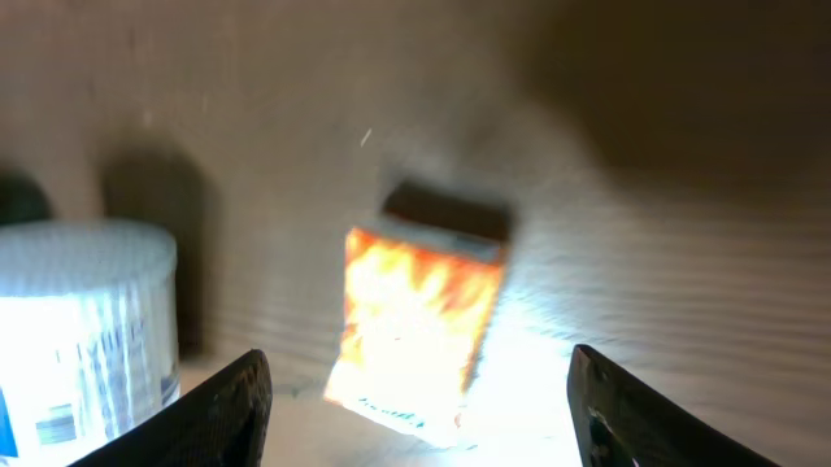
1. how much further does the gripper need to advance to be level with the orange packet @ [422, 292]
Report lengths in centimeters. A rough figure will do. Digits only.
4
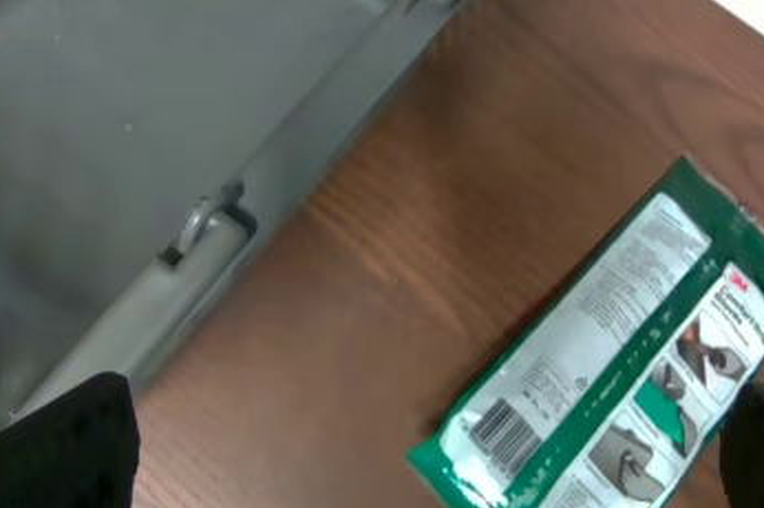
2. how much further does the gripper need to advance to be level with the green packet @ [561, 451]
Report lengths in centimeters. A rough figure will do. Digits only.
24
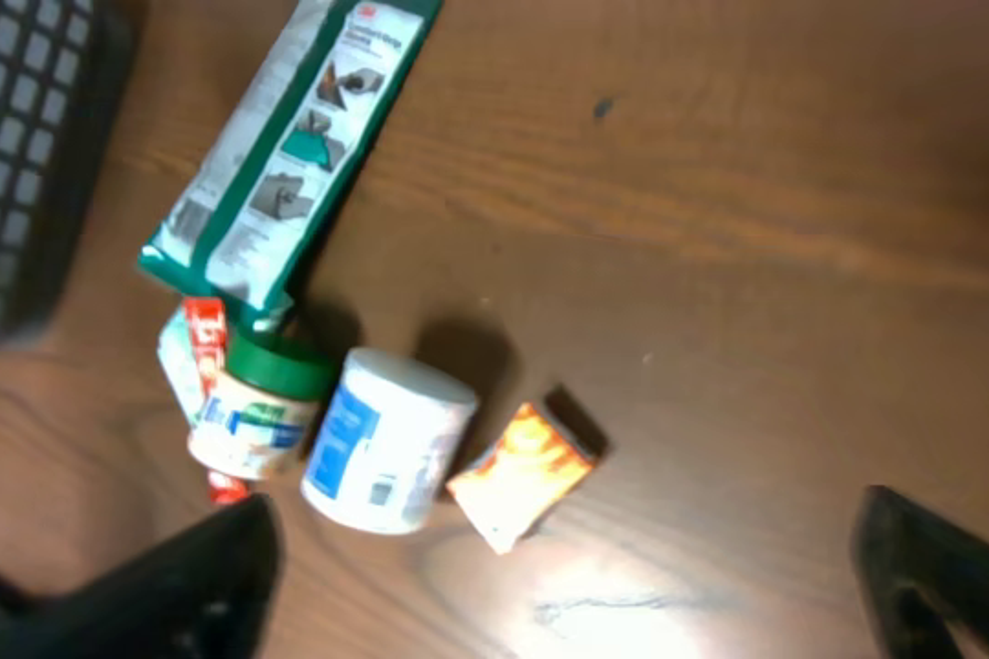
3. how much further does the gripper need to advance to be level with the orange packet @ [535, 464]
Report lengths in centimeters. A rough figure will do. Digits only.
19
